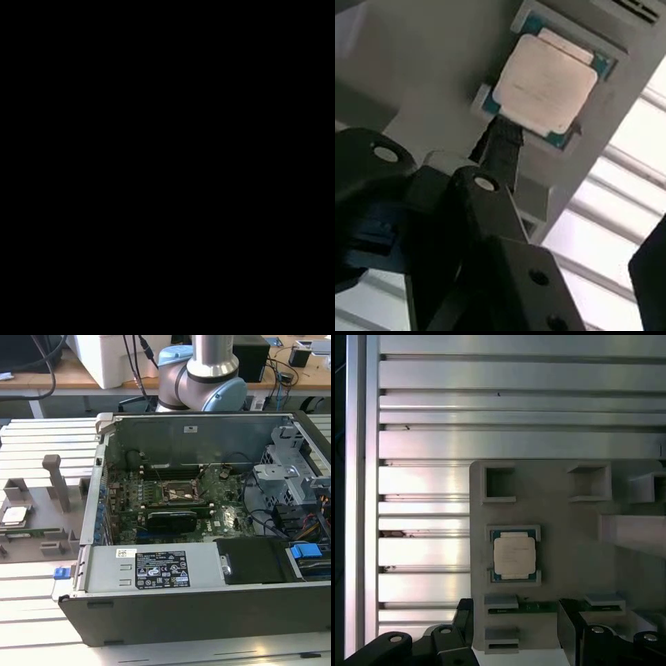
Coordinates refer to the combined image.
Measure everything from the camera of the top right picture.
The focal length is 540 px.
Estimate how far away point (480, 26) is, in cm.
26.7
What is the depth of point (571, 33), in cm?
25.7
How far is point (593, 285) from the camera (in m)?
0.356
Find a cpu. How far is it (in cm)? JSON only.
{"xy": [544, 89], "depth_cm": 26.7}
